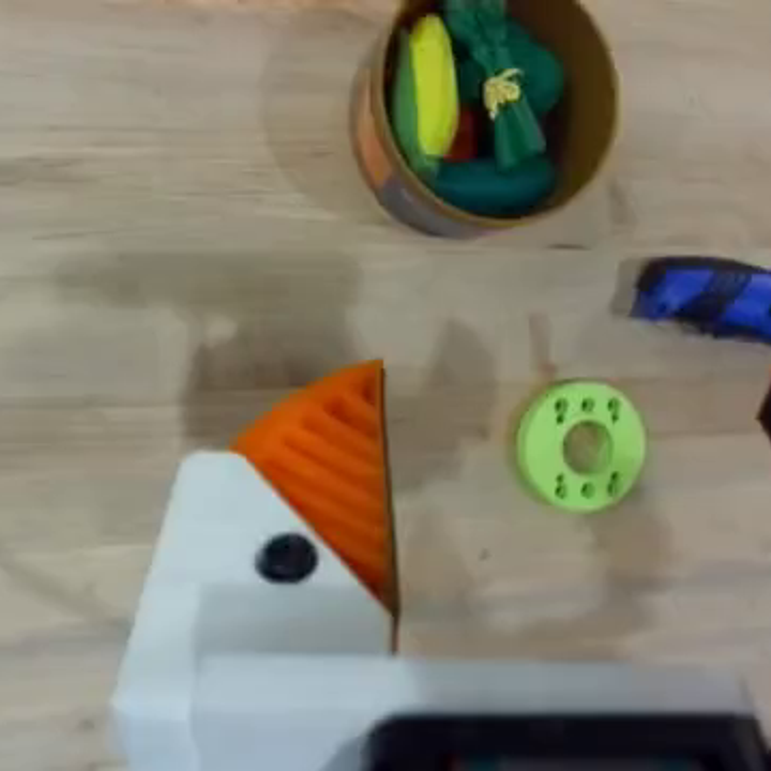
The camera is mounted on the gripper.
Prompt: Edge to edge, how wide is the disc? Measure in centimeters. Return JSON.
Response: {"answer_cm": 9.6}

Prompt: I'd like the distance from the camera to the dark green vegetable. Measure in centimeters. Return JSON.
Response: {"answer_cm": 42.3}

Prompt: How far from the camera would you say the disc is? Measure in centimeters. Return JSON.
Response: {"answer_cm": 54.0}

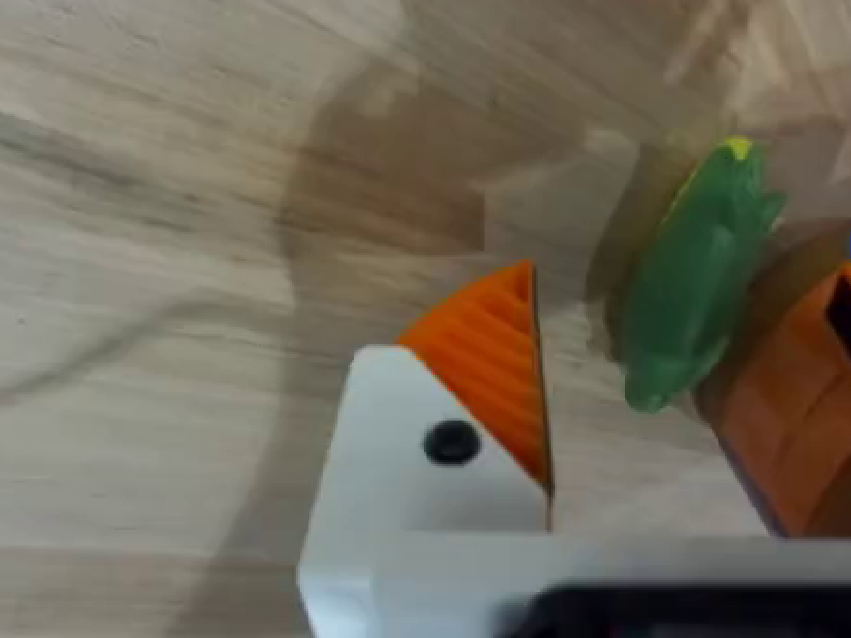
Prompt: Edge to edge, how wide is the vegetable? Measure in centimeters. Return JSON.
Response: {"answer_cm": 3.7}

Prompt: I'd like the distance from the camera to the vegetable. Measure in centimeters. Return JSON.
Response: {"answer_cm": 21.5}

